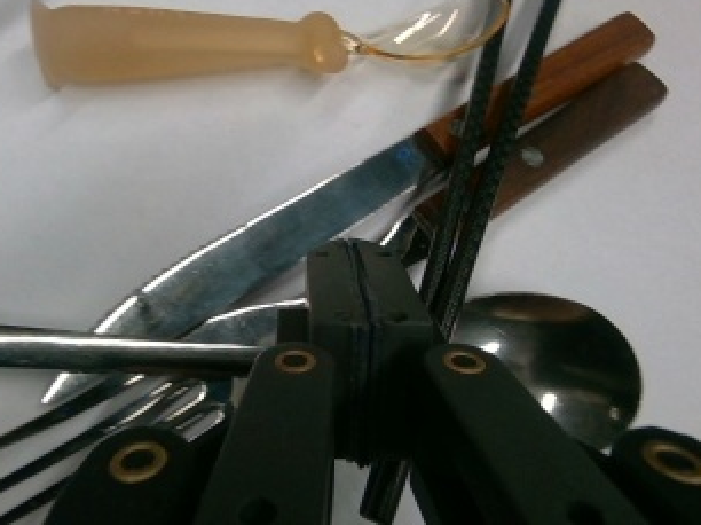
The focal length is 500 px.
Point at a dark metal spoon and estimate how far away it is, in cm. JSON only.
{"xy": [550, 358], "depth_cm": 10.5}
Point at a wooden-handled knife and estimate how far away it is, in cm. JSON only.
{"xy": [278, 244], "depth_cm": 12.0}
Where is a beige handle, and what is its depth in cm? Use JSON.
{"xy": [175, 44], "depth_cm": 12.5}
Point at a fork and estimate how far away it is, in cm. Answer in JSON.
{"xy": [115, 416], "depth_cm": 10.0}
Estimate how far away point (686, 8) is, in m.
0.190
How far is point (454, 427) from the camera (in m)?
0.061
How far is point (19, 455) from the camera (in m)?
0.097
